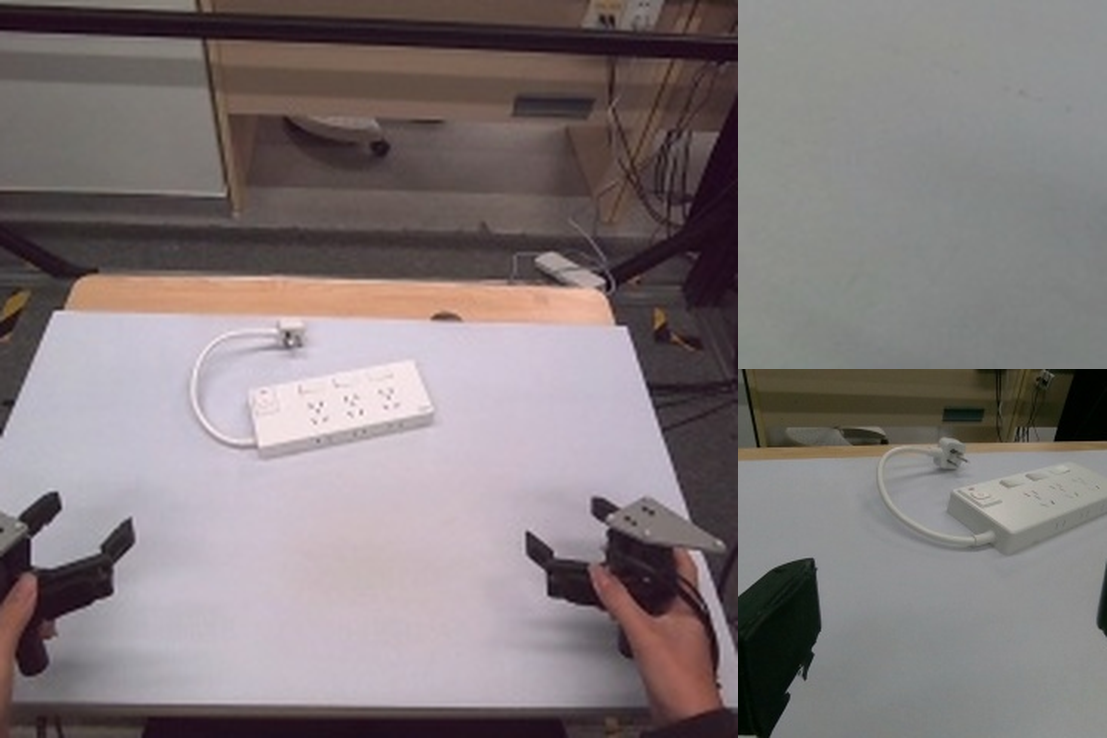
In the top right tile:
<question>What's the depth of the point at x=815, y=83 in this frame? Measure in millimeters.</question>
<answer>207 millimeters</answer>
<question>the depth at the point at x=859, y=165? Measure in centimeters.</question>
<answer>18.3 centimeters</answer>
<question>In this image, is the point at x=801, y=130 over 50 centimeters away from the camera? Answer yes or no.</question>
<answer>no</answer>
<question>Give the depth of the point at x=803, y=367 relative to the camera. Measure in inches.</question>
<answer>5.6 inches</answer>
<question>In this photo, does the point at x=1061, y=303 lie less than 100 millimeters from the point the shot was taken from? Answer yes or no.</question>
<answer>no</answer>
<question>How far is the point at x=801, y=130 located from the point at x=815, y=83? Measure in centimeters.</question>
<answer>2.2 centimeters</answer>
